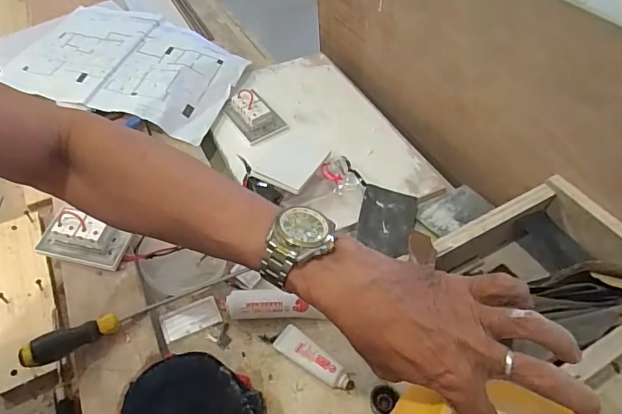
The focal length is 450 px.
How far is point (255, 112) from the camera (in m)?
0.766
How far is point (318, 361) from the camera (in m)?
0.535
